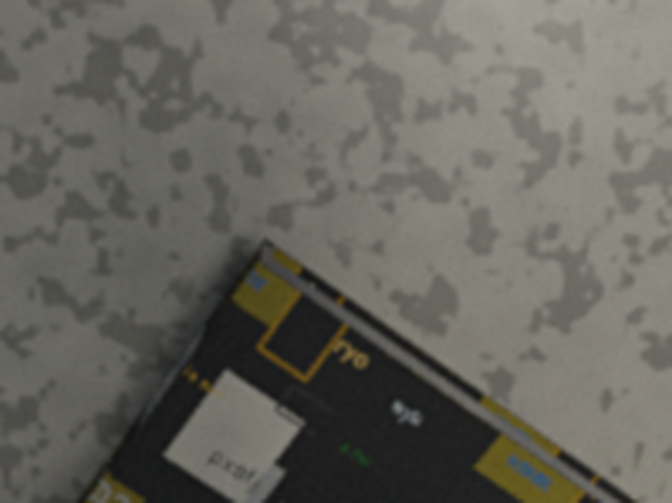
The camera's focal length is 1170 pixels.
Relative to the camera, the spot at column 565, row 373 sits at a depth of 0.207m.
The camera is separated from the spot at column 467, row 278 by 0.204m.
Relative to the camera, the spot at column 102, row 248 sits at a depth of 0.202m.
